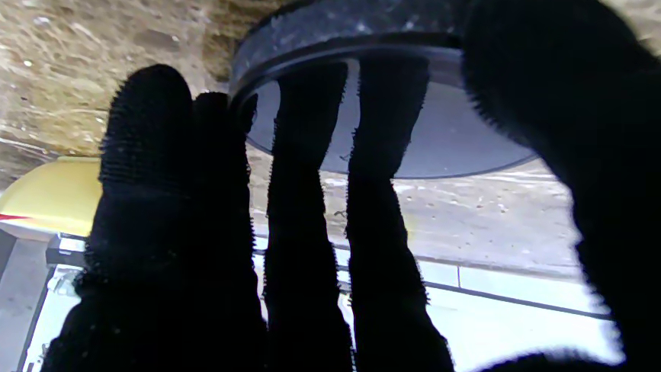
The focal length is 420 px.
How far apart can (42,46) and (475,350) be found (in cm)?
73.9

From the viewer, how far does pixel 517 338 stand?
0.741 m

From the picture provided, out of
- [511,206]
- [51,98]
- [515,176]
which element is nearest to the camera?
[51,98]

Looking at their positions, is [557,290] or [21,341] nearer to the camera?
[21,341]

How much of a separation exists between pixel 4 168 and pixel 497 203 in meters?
0.327

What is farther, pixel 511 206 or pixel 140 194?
pixel 511 206

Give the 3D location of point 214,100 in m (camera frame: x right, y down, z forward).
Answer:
(-0.032, -0.024, 0.114)

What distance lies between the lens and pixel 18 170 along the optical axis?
28.5cm

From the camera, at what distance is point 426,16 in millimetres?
76

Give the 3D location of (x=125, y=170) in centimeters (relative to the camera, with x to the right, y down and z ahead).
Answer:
(-4.1, -0.3, 8.2)

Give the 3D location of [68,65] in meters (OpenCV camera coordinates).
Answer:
(-0.082, -0.038, 0.125)

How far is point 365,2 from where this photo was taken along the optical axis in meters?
0.078

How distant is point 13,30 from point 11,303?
21.02 inches

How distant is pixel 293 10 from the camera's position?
85 mm

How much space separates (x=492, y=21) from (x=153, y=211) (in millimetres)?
74

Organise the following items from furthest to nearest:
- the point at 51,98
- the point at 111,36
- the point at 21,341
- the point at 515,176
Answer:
1. the point at 21,341
2. the point at 515,176
3. the point at 51,98
4. the point at 111,36

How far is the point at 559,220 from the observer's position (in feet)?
0.810

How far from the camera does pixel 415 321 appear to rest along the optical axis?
11.9 centimetres

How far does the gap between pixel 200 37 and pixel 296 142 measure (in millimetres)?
41

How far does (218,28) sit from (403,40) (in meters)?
0.047

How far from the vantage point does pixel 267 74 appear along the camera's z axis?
90 mm

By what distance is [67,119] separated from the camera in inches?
6.76

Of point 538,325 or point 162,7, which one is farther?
point 538,325
